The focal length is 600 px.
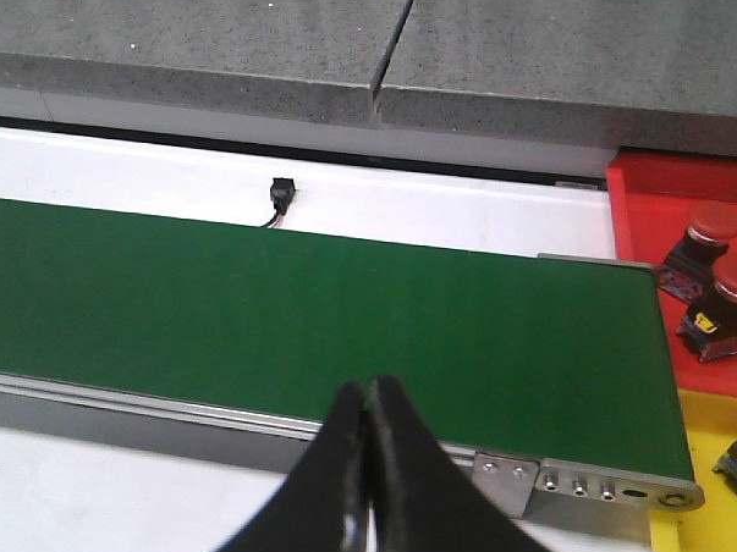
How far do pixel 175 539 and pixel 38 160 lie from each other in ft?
1.452

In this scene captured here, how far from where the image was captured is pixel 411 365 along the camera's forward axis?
0.359 m

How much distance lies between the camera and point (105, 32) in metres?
0.608

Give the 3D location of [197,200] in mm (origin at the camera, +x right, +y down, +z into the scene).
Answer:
(-164, -72, 574)

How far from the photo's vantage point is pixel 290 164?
23.98 inches

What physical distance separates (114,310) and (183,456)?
10.5cm

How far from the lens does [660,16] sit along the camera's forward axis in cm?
61.1

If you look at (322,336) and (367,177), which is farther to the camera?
(367,177)

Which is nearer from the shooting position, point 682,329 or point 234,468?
point 234,468

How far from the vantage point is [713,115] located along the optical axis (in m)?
0.487

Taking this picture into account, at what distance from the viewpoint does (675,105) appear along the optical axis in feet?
1.627

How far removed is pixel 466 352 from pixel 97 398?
220 mm

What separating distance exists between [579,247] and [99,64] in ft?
1.557

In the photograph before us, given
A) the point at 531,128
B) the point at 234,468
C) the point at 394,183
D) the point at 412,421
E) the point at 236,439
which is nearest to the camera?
the point at 412,421

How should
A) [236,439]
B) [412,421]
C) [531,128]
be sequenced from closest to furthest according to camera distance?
[412,421] < [236,439] < [531,128]

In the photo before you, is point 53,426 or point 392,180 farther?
point 392,180

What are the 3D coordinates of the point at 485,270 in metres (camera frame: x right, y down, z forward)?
(0.080, -0.004, 0.409)

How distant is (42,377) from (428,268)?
0.815ft

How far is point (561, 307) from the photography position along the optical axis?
387 mm

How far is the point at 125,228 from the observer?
445mm

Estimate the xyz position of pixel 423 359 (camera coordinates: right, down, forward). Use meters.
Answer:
(0.033, 0.050, 0.362)

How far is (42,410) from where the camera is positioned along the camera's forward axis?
0.382m

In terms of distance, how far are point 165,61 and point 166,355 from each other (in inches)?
12.85
